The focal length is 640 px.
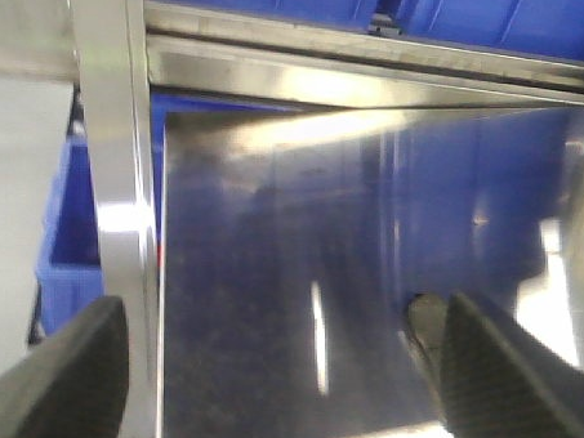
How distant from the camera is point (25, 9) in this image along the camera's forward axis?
0.599m

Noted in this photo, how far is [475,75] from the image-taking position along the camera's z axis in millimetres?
751

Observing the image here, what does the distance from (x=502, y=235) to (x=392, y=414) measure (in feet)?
0.694

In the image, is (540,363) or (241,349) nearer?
(540,363)

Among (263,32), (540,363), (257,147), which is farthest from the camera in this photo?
(263,32)

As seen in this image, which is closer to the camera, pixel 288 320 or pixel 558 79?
pixel 288 320

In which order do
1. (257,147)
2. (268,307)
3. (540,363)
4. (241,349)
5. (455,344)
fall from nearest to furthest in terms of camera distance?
(540,363) → (455,344) → (241,349) → (268,307) → (257,147)

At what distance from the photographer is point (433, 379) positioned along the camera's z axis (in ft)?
1.333

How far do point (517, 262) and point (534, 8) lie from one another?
408 millimetres

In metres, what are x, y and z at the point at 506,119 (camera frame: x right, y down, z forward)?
(0.239, -0.112, 0.709)

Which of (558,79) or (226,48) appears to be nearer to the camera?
(226,48)

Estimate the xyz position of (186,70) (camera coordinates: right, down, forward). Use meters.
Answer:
(-0.107, -0.151, 0.635)

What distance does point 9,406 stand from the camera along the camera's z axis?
80 millimetres

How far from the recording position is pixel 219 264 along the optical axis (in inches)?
18.78

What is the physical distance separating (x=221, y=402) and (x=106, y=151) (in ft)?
1.179

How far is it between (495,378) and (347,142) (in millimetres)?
545

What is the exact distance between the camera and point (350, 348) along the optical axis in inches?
16.57

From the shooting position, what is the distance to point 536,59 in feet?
2.488

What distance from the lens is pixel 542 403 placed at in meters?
0.085

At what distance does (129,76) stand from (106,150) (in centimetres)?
8.6

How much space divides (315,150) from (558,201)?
22.8 centimetres

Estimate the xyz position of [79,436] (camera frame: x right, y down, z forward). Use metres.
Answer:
(-0.031, 0.031, 0.095)

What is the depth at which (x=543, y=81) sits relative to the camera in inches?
30.49
